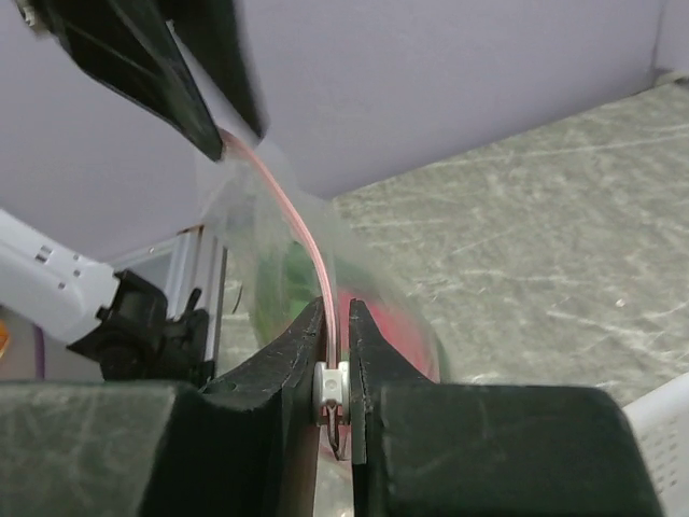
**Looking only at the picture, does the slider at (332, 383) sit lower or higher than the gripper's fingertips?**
lower

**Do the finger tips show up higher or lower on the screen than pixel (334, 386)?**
higher

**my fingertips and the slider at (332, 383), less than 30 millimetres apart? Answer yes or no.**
no

